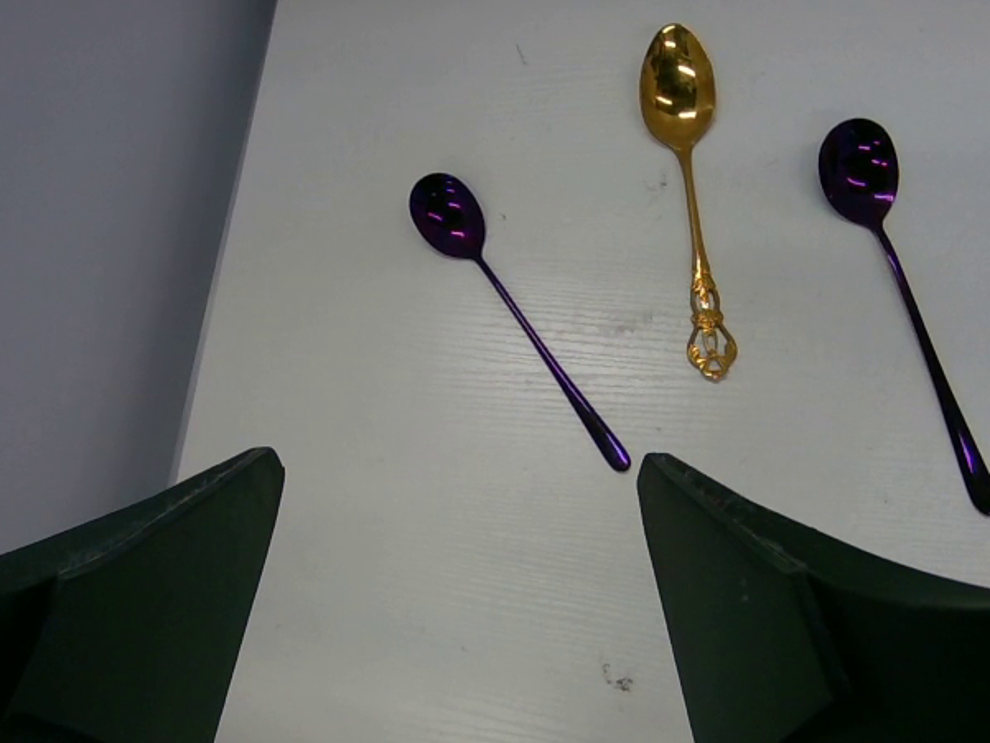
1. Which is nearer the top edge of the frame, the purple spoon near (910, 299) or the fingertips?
The purple spoon near (910, 299)
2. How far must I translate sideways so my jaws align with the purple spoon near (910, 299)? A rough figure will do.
Right by 22 centimetres
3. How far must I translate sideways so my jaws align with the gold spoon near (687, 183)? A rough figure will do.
Right by 12 centimetres
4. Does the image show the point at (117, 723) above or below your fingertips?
Below
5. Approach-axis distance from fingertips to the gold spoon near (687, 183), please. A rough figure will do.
24 centimetres
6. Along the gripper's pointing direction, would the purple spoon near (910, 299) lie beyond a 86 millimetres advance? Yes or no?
Yes
